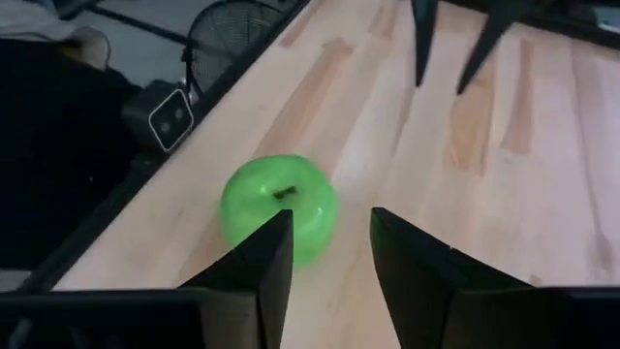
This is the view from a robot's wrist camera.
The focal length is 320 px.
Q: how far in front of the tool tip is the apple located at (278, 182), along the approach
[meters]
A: About 0.086 meters.
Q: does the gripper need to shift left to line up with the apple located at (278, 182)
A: Yes.
